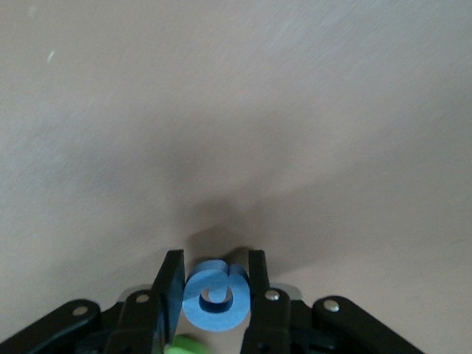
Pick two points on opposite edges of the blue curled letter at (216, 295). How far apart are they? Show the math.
Physical size ≈ 3.1 cm
Endpoints: (216, 260), (216, 331)
Size in the image = 331 - 260 = 71 px
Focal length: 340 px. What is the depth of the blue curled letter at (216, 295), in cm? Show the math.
Distance from the camera = focal length · physical size / size in the image = 340 · 3.1 / 71 = 14.8 cm
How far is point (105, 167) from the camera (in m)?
0.162
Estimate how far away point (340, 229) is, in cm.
16.7
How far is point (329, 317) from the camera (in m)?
0.102
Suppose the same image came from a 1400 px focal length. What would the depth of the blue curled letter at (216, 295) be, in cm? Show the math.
Distance from the camera = focal length · physical size / size in the image = 1400 · 3.1 / 71 = 61.1 cm
